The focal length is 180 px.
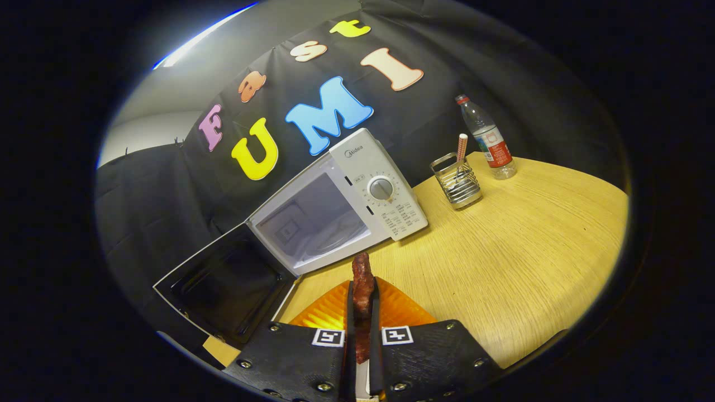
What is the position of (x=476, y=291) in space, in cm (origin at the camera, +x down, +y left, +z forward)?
(10.1, -12.1, 14.8)

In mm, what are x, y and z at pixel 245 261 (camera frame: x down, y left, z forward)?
(140, 272, 345)

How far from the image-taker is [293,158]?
76.6 cm

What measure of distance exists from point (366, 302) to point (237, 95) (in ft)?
4.317

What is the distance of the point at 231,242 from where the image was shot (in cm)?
33.8

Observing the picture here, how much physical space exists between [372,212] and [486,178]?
28.1 centimetres

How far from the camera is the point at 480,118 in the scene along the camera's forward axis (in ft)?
0.867

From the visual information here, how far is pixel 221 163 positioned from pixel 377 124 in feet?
3.032

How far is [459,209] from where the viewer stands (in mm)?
323

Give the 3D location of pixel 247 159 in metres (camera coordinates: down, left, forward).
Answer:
(-0.293, 0.609, 0.801)

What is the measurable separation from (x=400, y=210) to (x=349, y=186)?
0.101m

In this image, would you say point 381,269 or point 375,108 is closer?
point 381,269

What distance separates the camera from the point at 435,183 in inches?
20.80

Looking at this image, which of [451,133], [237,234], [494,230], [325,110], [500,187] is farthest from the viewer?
[325,110]

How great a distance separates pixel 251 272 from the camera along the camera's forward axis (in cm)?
34.1

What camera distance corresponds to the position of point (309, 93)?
654 mm

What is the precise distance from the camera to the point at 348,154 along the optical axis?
287mm

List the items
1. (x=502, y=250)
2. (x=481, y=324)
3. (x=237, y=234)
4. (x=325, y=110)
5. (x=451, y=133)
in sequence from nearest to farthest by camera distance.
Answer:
(x=481, y=324) < (x=502, y=250) < (x=237, y=234) < (x=451, y=133) < (x=325, y=110)

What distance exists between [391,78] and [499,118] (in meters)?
0.450

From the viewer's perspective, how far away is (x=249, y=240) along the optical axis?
38.7cm

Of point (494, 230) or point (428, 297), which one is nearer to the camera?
point (428, 297)

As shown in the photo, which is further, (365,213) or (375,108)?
(375,108)

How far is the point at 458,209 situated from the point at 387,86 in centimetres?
60.6
